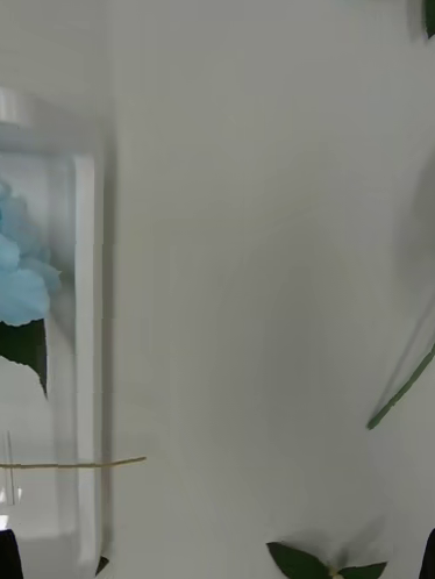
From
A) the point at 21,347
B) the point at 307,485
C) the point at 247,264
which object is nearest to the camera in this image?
the point at 21,347

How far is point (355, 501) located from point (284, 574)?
114 millimetres

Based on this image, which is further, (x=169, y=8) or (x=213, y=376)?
(x=213, y=376)

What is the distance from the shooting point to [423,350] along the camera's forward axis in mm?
427

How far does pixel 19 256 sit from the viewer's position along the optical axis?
0.863 ft

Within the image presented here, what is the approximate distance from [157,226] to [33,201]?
88 millimetres

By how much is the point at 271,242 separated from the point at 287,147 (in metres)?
0.073

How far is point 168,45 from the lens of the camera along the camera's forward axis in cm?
31.9

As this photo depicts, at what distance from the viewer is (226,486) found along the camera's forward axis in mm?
426

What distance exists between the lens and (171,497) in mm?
417

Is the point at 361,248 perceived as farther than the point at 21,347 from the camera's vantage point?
Yes

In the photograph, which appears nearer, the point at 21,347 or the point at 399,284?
the point at 21,347

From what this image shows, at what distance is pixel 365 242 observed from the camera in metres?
0.385

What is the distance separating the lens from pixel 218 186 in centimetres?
35.1

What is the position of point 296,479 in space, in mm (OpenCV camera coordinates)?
(78, 189, 440)

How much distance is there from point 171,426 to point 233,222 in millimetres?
185

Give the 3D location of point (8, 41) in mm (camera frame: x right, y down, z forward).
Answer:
(-133, -159, 301)

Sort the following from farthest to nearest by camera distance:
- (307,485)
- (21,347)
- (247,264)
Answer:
(307,485), (247,264), (21,347)

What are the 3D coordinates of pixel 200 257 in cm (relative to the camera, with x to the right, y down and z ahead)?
(-1.3, -2.5, 36.2)

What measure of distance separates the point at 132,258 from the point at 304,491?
28.9 centimetres

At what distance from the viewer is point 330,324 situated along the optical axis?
15.76 inches

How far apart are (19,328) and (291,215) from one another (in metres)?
0.217

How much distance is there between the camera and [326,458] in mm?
440
